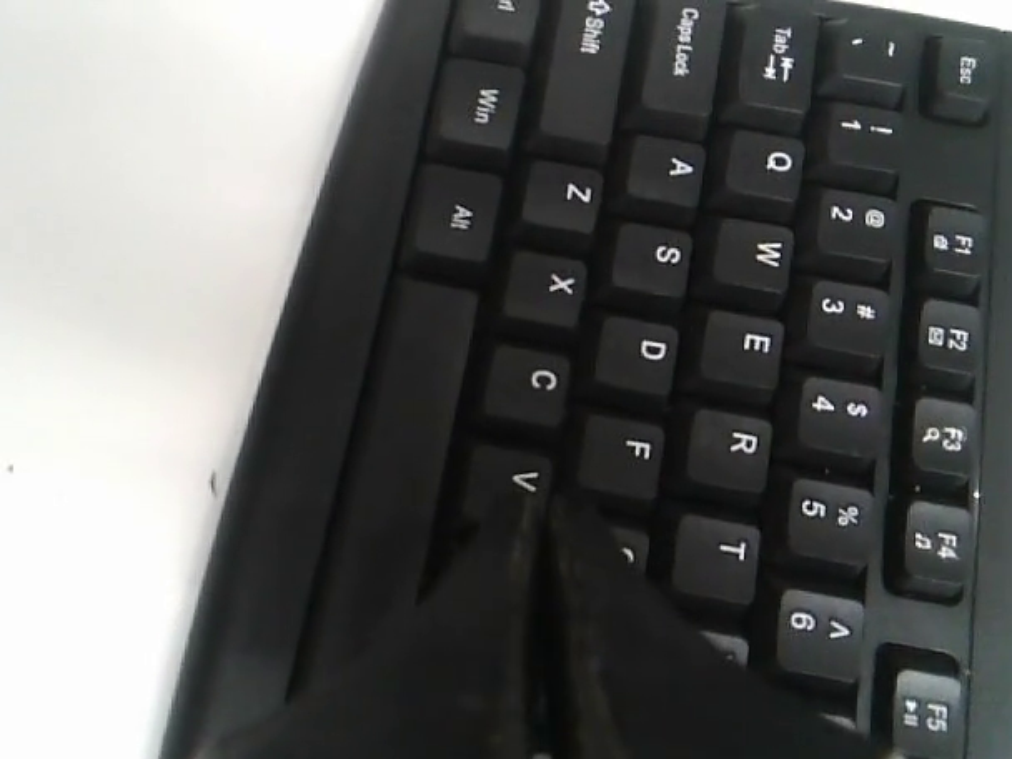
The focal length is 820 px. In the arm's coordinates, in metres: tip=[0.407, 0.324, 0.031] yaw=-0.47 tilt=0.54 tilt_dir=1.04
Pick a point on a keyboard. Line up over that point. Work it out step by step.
Keyboard: at (686, 265)
Where the gripper would land: (532, 583)
Error right in the image ≈ 0.029 m
Error up in the image ≈ 0.060 m
Image right, in the arm's axes = (cos(yaw), sin(yaw)) = (cos(-0.47), sin(-0.47)) = (0.892, -0.453)
Image up, in the arm's axes = (-sin(yaw), cos(yaw)) = (0.453, 0.892)
Move = error right * image right + error up * image up = 0.029 * (0.892, -0.453) + 0.060 * (0.453, 0.892) = (0.053, 0.040) m
Goal = tip + move = (0.407, 0.324) + (0.053, 0.040) = (0.460, 0.364) m
Length of the move = sqrt(0.053^2 + 0.040^2) = 0.066 m
Lined up before the move (within 0.02 m)? 0.066 >= 0.02, so no
